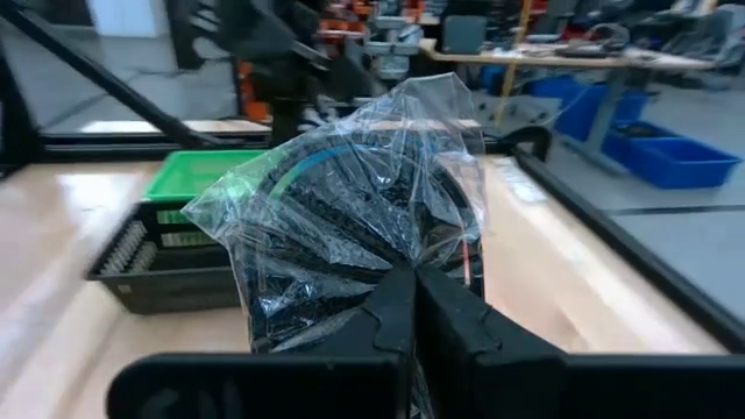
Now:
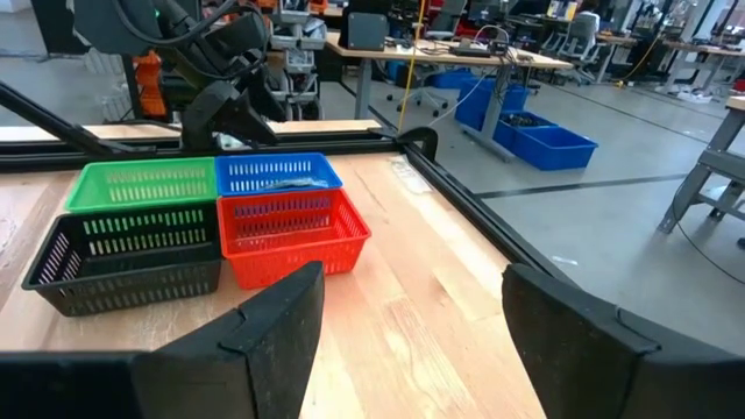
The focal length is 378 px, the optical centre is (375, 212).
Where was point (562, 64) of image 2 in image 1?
[695, 65]
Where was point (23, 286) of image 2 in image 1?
[89, 276]
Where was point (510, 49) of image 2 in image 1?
[629, 49]
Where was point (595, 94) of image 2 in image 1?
[732, 102]
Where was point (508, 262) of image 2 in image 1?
[662, 299]
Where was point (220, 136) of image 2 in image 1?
[308, 130]
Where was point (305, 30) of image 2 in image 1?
[400, 36]
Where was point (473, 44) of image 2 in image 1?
[583, 46]
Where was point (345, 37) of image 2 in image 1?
[440, 42]
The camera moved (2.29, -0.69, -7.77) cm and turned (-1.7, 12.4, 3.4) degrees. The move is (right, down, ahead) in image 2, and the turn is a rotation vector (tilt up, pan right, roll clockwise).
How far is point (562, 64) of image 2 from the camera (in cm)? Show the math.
In image 1: (695, 65)
Lens distortion: small
Corrected for the turn = (695, 65) rotated by (1.7, -12.4, -3.4) degrees = (569, 59)
Shift in x = 569 - 562 = 7 px, too small to triangulate
Estimated depth ~ 271.9 cm
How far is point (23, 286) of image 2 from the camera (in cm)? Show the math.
In image 1: (89, 276)
Lens distortion: small
Corrected for the turn = (89, 276) rotated by (1.7, -12.4, -3.4) degrees = (-60, 301)
Shift in x = -60 - 23 = -83 px
Pixels from centre = -60 - 375 = -435 px
Depth = (focal length * move right - pixels from centre * move ahead) / shift = (378 * 2.29 - (-435) * (-7.77)) / (-83) = (865.62 - 3379.95) / (-83) = -2514.33 / (-83) = 30.3 cm
